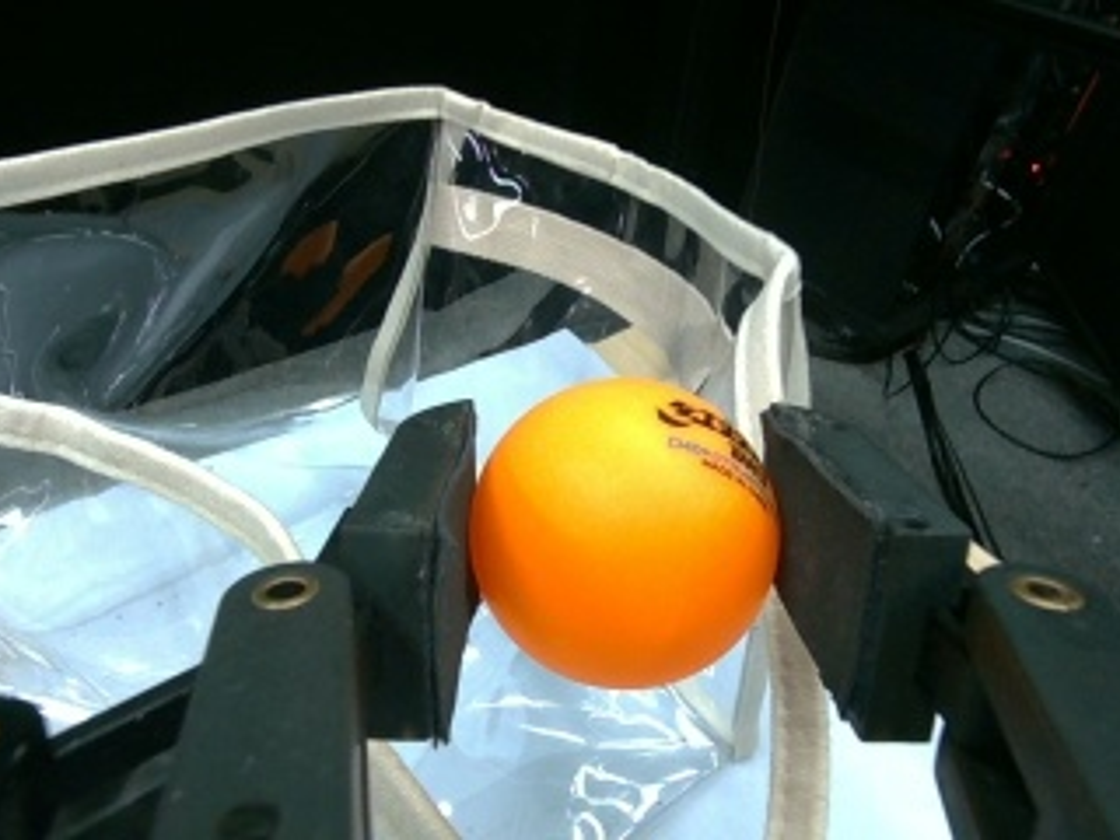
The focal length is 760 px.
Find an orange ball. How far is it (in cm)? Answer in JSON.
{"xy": [624, 533], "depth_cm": 8.3}
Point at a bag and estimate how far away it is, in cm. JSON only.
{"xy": [145, 323], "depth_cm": 25.6}
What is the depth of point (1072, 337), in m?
1.622
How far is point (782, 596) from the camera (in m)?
0.092
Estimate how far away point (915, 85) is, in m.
1.248
